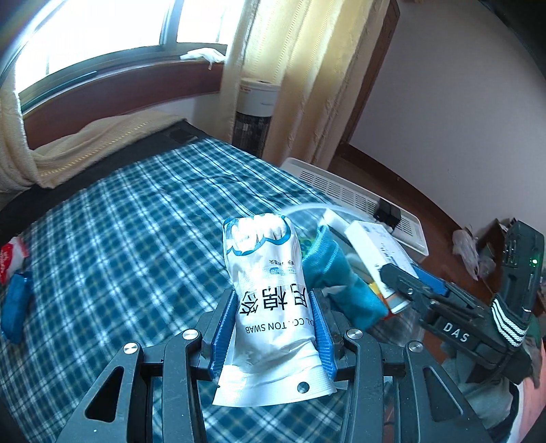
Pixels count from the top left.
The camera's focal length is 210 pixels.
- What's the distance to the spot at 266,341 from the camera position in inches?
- 4 inches
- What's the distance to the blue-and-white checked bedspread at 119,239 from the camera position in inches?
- 8 inches
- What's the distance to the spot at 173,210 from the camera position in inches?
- 10 inches
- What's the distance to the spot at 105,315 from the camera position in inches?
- 6 inches
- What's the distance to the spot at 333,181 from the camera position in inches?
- 25 inches
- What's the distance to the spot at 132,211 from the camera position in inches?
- 9 inches
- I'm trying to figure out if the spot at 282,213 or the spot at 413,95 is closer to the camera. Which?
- the spot at 282,213
